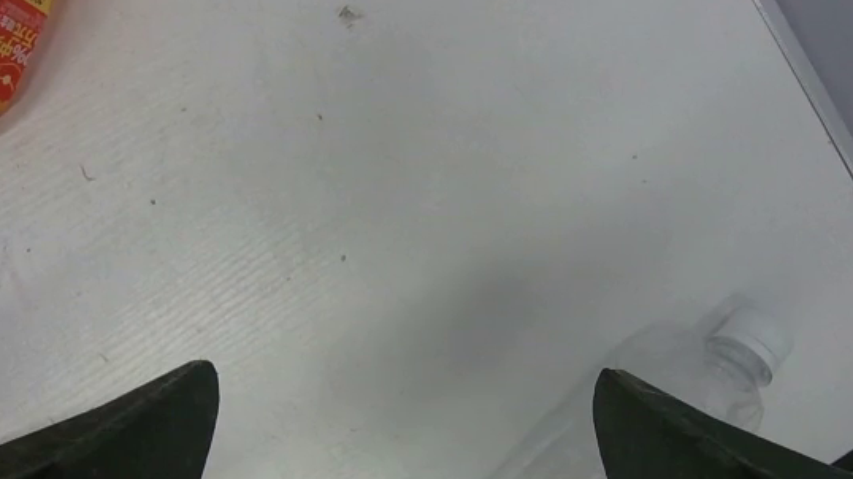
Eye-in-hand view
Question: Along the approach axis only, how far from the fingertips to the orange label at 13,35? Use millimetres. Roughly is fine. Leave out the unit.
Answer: 169

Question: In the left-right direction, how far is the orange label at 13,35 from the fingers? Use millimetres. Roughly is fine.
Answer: 166 left

